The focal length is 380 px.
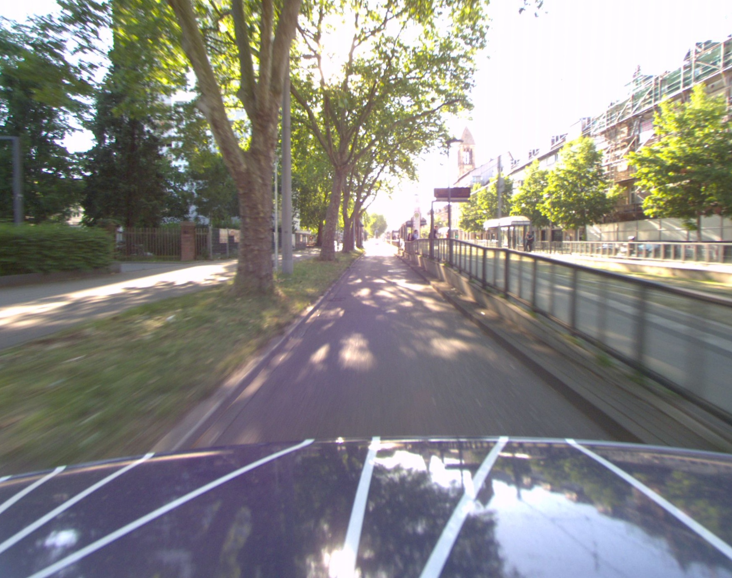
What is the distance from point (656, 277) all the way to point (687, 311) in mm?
7973

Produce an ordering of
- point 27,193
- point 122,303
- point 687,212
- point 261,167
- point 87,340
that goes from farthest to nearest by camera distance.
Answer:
1. point 687,212
2. point 27,193
3. point 122,303
4. point 261,167
5. point 87,340

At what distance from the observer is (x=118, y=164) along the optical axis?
70.4ft

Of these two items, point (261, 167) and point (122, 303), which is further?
point (122, 303)

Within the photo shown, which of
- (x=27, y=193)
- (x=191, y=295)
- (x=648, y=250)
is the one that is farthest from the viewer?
(x=648, y=250)

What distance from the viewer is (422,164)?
153ft

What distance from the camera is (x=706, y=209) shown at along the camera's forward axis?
1008 inches

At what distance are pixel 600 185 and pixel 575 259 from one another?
2554 cm

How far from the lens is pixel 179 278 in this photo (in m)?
13.8

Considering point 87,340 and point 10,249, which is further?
point 10,249

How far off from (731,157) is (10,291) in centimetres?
3791

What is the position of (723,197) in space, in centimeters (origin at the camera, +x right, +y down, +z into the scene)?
(2402, -614, 2408)

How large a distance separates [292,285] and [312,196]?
146 ft

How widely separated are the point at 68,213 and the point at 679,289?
26.6 metres

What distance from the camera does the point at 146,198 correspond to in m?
22.5

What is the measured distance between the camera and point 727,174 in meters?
23.1

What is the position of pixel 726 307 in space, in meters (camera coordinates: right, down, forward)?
(8.03, 0.39, 8.23)

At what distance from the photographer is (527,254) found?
2737 cm

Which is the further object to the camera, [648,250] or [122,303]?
[648,250]

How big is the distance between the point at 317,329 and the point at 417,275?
32.6ft

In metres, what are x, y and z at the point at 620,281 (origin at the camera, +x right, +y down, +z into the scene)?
(8.91, -0.28, 12.97)

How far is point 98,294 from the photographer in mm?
9927

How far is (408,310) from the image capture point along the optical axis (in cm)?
926
